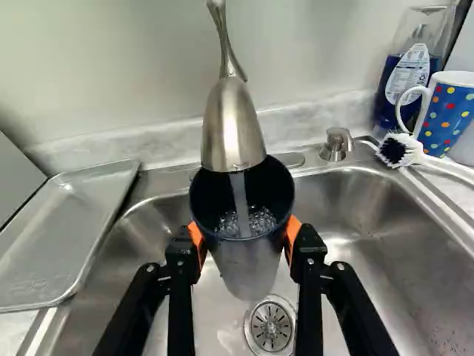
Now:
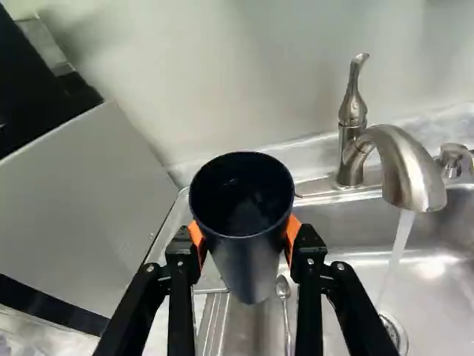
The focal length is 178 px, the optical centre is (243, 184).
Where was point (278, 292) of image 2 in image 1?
hidden
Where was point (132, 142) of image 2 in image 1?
out of view
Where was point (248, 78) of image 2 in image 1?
[117, 31]
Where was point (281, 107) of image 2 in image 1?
[169, 75]
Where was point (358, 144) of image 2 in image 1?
hidden
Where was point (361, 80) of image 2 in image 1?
[252, 53]
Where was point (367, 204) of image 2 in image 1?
hidden
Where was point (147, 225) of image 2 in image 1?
out of view
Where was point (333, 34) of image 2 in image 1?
out of view
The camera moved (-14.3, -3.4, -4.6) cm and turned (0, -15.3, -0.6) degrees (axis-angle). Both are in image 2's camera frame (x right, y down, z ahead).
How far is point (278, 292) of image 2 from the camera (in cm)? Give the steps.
Match in image 1: hidden, so can't triangulate
Estimated depth ~ 47.7 cm
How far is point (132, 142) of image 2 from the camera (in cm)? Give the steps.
Match in image 1: out of view, so can't triangulate
Estimated depth ~ 42.4 cm
